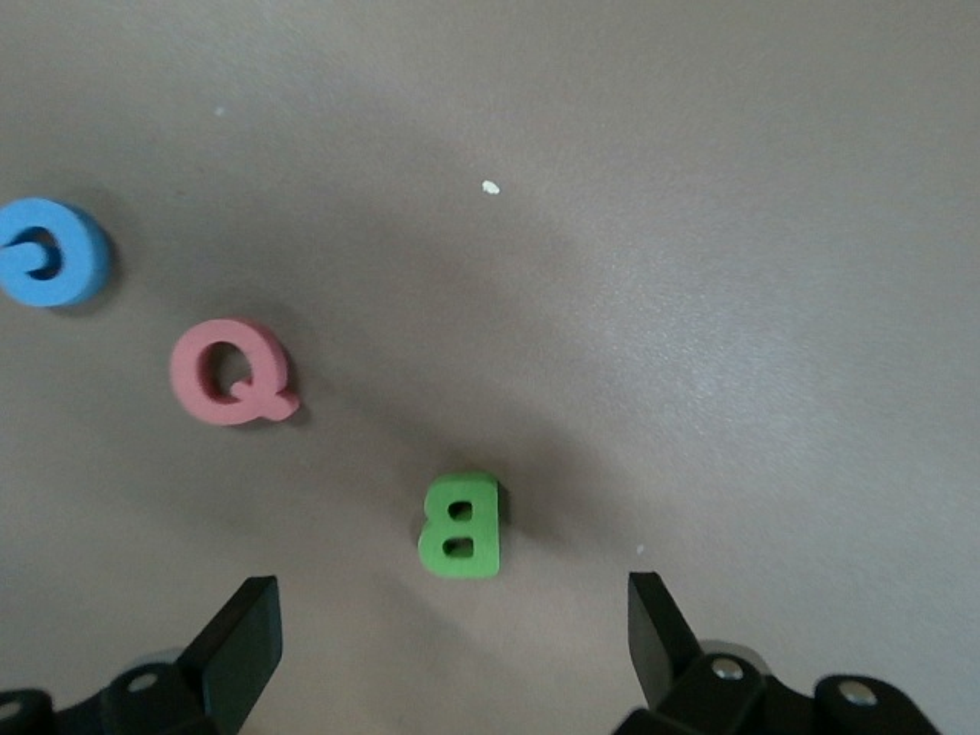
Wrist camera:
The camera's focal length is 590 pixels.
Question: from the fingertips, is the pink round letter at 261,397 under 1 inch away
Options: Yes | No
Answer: No

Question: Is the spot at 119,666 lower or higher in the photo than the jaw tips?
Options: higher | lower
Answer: lower

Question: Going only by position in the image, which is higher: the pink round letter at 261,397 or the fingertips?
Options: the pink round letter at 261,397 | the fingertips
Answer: the pink round letter at 261,397

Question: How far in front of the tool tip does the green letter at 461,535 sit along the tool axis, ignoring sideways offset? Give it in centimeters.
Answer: 1.6 centimeters

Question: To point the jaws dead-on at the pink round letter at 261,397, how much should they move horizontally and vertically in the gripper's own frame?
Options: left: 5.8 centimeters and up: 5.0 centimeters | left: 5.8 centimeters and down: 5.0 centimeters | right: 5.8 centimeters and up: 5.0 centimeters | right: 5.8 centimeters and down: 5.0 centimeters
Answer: left: 5.8 centimeters and up: 5.0 centimeters

